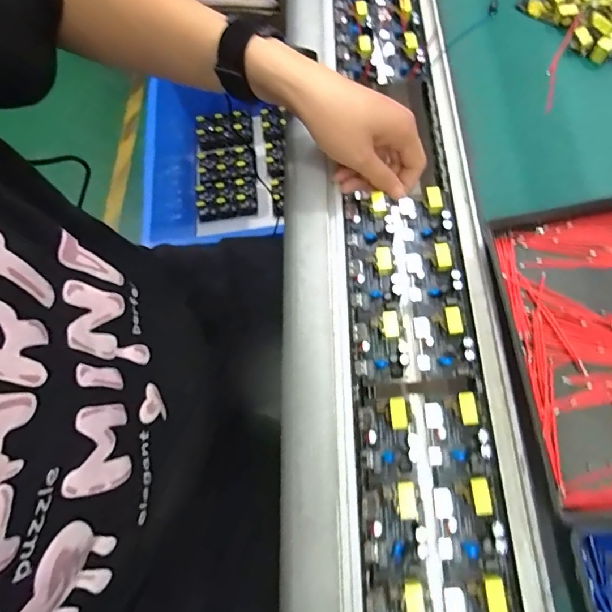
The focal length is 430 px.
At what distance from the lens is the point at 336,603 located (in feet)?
0.89

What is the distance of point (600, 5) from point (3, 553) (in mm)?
579

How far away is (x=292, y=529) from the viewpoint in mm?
287

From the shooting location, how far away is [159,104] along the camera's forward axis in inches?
46.19

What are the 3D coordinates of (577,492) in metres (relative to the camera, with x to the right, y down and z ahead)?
(0.165, 0.111, 0.254)

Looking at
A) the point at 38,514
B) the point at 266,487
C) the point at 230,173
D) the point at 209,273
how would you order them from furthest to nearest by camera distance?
the point at 230,173 > the point at 209,273 > the point at 266,487 > the point at 38,514

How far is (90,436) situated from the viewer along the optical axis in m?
0.27

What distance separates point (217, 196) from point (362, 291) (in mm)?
882

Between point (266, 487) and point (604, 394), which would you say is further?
point (266, 487)

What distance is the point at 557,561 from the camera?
255 millimetres

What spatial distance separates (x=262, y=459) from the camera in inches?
15.04

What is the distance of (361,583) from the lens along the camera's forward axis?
0.28 meters

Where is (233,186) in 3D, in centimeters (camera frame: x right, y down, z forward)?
(-18.1, -31.9, 112.9)

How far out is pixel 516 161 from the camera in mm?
382

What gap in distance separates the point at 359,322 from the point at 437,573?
0.16 meters

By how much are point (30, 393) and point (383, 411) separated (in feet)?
0.66

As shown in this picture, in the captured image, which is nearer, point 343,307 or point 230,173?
point 343,307

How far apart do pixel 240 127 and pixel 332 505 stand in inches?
43.77

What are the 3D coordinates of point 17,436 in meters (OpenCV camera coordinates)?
(-0.128, 0.056, 0.225)

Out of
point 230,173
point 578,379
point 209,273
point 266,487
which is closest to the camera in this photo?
point 578,379

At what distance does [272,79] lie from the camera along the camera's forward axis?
0.29 m

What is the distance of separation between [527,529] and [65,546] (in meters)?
0.26

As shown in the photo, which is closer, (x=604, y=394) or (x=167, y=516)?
(x=604, y=394)
